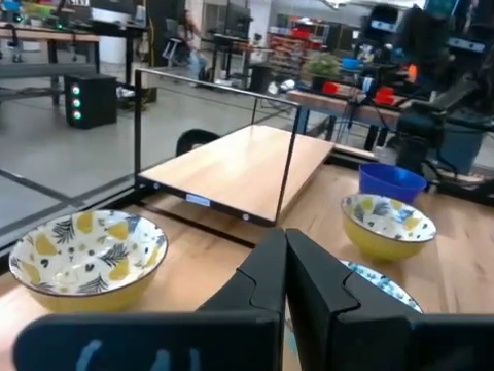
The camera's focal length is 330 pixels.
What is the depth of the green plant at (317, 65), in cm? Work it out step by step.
Physical span: about 19.5 cm
Edges: (305, 65), (339, 65)
Span in the image = 339 - 305 = 34 px
Distance = focal length * physical span / span in the image = 330 * 19.5 / 34 = 189.3 cm
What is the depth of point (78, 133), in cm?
312.5
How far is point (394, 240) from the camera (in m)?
0.386
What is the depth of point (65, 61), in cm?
376.7
